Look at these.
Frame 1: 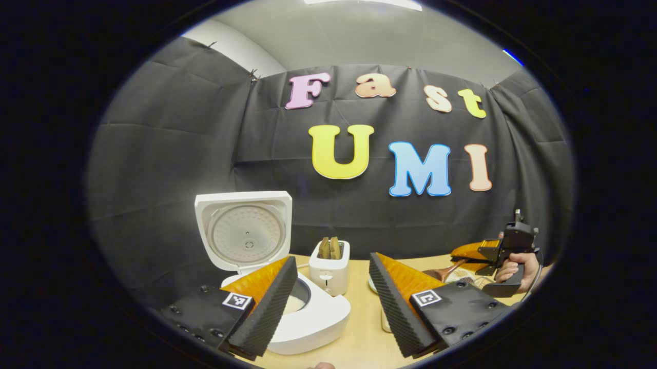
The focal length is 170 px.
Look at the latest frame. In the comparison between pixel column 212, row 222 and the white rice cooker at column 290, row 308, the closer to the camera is pixel column 212, row 222.
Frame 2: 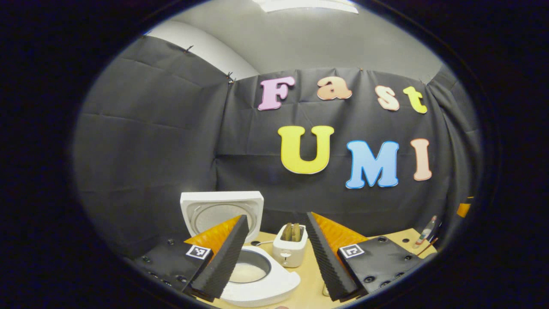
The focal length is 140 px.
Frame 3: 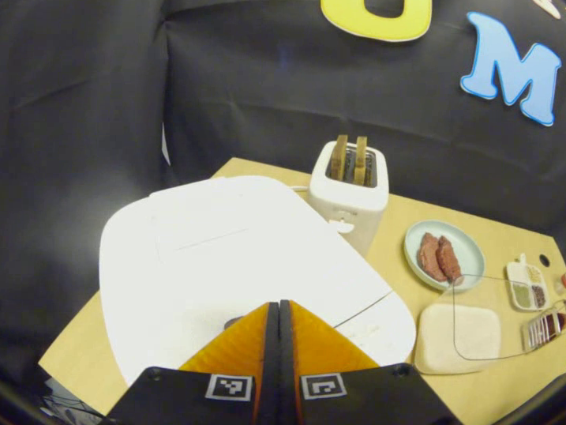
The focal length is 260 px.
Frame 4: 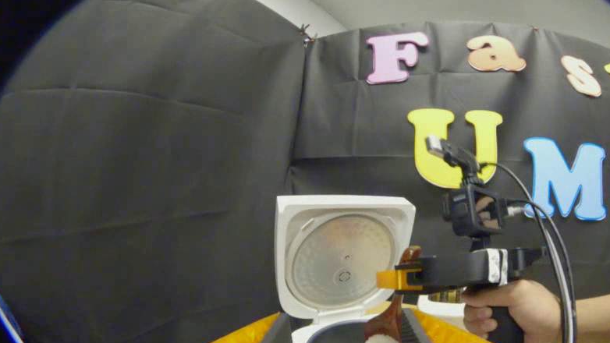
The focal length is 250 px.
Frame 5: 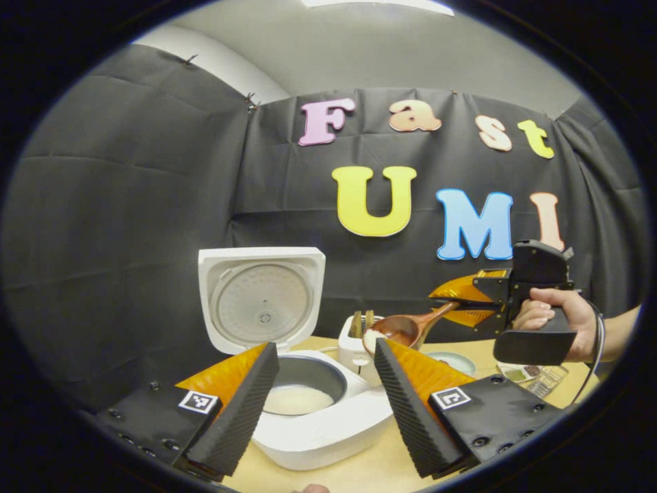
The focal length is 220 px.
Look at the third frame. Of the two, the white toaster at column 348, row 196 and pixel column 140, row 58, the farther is pixel column 140, row 58.
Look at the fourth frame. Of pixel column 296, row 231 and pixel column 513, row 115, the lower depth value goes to pixel column 296, row 231.
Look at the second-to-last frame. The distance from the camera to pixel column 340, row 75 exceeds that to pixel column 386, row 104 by 0.16 m.
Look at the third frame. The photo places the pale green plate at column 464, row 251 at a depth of 0.51 m.
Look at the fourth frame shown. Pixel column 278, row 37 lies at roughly 1.13 m from the camera.
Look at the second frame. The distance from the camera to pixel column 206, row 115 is 0.95 m.
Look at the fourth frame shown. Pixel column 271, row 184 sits 1.03 m from the camera.
